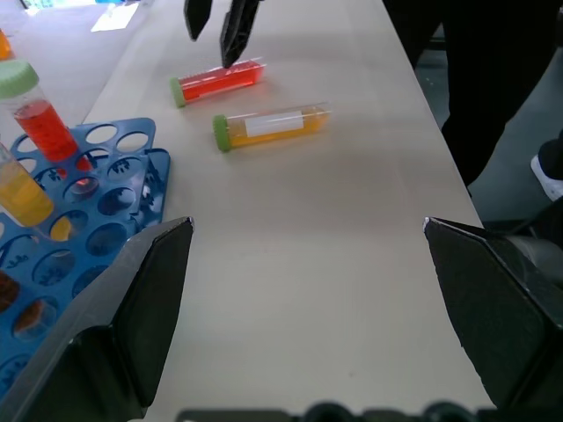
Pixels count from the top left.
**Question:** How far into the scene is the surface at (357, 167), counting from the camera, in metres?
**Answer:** 0.321 metres, roughly.

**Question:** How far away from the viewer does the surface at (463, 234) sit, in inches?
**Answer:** Close to 3.3 inches.

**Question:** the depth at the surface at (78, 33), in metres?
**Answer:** Close to 0.589 metres.

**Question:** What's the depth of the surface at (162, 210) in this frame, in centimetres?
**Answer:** 29.8 centimetres from the camera.

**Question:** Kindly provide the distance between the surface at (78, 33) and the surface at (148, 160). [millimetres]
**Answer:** ~471 millimetres

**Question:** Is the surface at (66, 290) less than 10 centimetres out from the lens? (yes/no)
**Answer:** No.

